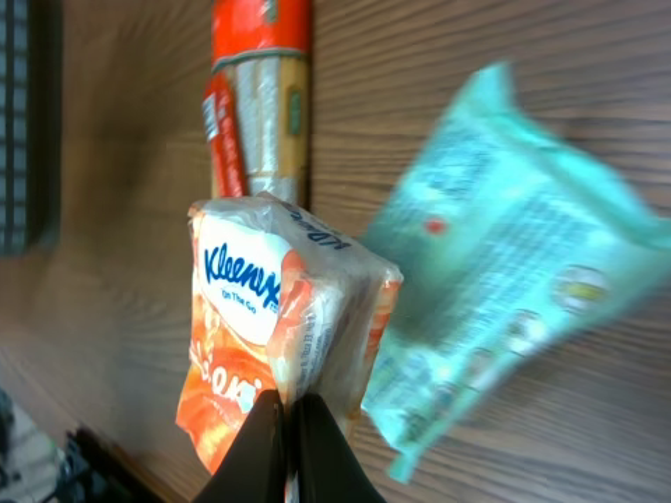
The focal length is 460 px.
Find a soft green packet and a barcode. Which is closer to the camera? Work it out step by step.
Soft green packet: pixel (522, 238), depth ≈ 12.5 cm
Barcode: pixel (208, 102), depth ≈ 32.6 cm
Depths: 12.5 < 32.6
Closer to the camera: soft green packet
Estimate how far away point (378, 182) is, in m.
0.280
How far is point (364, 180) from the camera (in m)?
0.287
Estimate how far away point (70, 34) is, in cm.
56.8
